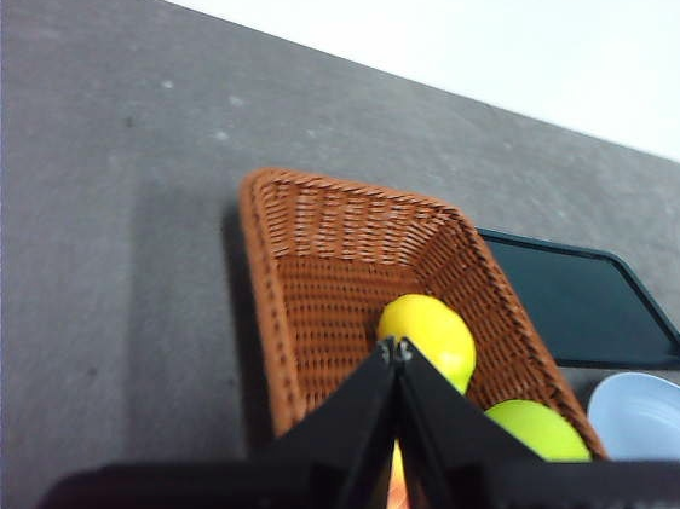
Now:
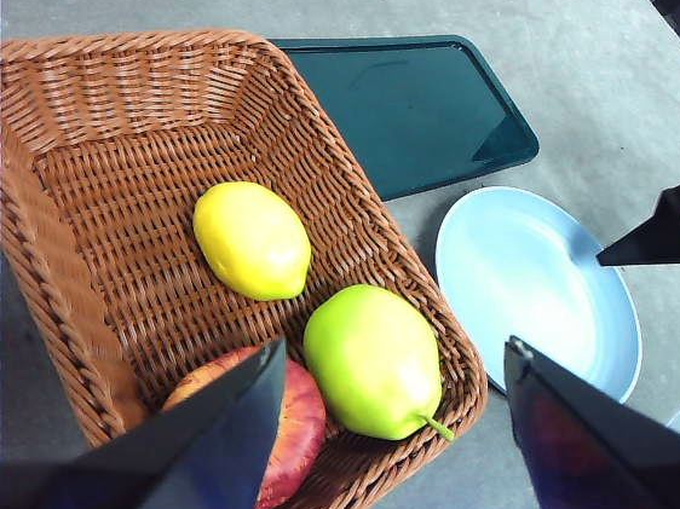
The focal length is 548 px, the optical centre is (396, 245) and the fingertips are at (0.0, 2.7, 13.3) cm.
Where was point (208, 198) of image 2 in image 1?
[396, 303]
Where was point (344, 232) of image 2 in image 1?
[502, 366]
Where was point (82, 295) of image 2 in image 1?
[293, 348]
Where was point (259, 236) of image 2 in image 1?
[437, 335]
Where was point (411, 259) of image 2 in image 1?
[568, 396]
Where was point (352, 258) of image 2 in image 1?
[508, 390]
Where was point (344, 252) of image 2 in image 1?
[500, 384]
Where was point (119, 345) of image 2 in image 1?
[302, 403]
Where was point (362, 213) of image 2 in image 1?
[523, 349]
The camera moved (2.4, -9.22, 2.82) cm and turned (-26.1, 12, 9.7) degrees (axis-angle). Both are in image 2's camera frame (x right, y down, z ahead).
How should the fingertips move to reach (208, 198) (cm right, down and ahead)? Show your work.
Match in image 1: (396, 303)
Lens distortion: small
With the camera's turn undone = (396, 303) rotated by (26.1, -12, -9.7) degrees = (263, 53)
Parallax in y = 53 - 198 = -145 px
Pixels from centre = 53 - 245 = -192 px
Depth = (focal length * move down - pixels from centre * move ahead) / parallax = (548 * (-9.22) - (-192) * 2.82) / (-145) = (-5052.56 - (-541.44)) / (-145) = -4511.12 / (-145) = 31.1 cm
Right of the camera = (x - centre x) * depth / focal length = (208 - 396) * 31.1 / 548 = -10.7 cm
Down from the camera = (y - centre y) * depth / focal length = (198 - 245) * 31.1 / 548 = -2.7 cm
Offset = (right, down, depth) - fingertips = (-10.7, -2.7, 31.1) - (0.0, 2.7, 13.3) = (-10.7, -5.4, 17.8) cm
Between the fingers? no
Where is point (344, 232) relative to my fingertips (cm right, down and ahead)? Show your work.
Match in image 1: (502, 366)
Lens distortion: small
With the camera's turn undone = (502, 366) rotated by (26.1, -12, -9.7) degrees = (382, 103)
Parallax in y = 103 - 232 = -129 px
Pixels from centre = 103 - 245 = -142 px
Depth = (focal length * move down - pixels from centre * move ahead) / parallax = (548 * (-9.22) - (-142) * 2.82) / (-129) = (-5052.56 - (-400.44)) / (-129) = -4652.12 / (-129) = 36.1 cm
Right of the camera = (x - centre x) * depth / focal length = (344 - 396) * 36.1 / 548 = -3.4 cm
Down from the camera = (y - centre y) * depth / focal length = (232 - 245) * 36.1 / 548 = -0.9 cm
Offset = (right, down, depth) - fingertips = (-3.4, -0.9, 36.1) - (0.0, 2.7, 13.3) = (-3.4, -3.6, 22.8) cm
Between the fingers? no
